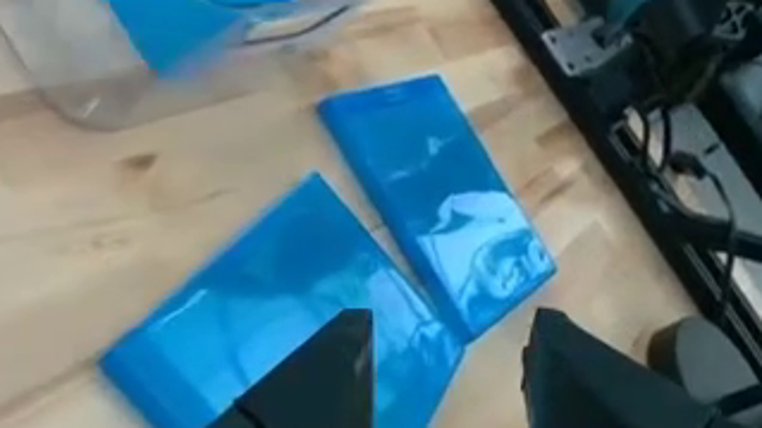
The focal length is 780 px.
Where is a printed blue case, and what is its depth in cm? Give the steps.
Location: (469, 242)
Edge pixels: (375, 89), (510, 308)
Apparent size = √((510 - 375)² + (308 - 89)²) = 257 px
Physical size ≈ 17.7 cm
Distance = focal length · physical size / apparent size = 780 · 17.7 / 257 = 53.7 cm
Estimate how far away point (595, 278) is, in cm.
65.9
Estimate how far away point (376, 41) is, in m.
0.570
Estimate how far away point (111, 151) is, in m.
0.360
